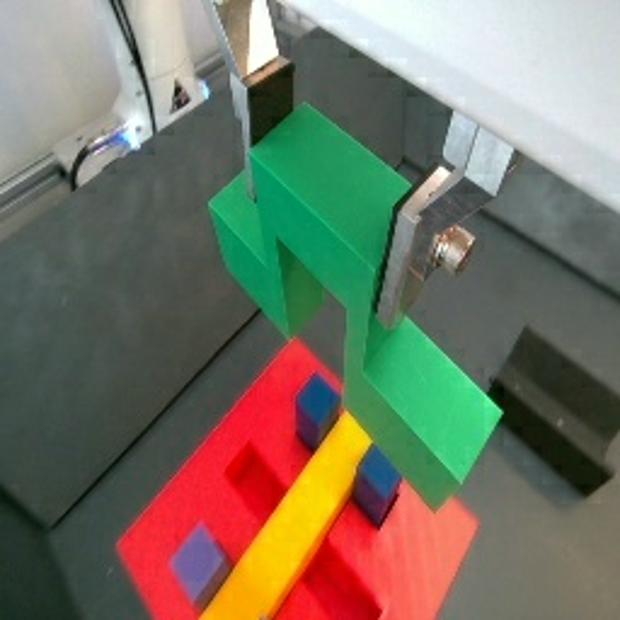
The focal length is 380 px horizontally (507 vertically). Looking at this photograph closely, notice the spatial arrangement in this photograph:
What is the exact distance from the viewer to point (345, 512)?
0.342 meters

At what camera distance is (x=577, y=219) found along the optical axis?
52.7 cm

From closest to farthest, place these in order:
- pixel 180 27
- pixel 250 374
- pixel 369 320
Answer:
pixel 369 320 < pixel 250 374 < pixel 180 27

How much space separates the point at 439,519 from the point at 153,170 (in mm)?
410

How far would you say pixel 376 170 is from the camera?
14.8 centimetres

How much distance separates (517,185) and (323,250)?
539 mm

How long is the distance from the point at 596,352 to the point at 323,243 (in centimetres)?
49.1

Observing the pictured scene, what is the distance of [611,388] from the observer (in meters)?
0.406

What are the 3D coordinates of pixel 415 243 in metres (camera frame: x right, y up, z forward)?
(0.033, 0.015, 0.111)

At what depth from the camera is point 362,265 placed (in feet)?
0.434

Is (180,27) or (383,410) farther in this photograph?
(180,27)

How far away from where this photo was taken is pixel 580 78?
55 millimetres

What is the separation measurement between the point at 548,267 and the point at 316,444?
41.3cm

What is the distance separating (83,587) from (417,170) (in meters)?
0.631

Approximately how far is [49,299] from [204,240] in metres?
0.174

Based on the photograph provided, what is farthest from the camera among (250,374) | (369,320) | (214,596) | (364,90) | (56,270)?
(364,90)

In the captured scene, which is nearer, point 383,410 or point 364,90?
point 383,410

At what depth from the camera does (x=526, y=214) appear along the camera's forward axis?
0.560 meters

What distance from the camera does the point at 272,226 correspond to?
0.567ft

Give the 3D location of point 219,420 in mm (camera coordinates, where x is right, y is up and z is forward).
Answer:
(-99, -96, 449)

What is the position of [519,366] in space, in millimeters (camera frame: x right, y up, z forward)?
(262, -49, 455)

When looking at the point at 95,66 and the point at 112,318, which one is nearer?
the point at 112,318

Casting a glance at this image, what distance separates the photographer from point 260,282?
0.226 m
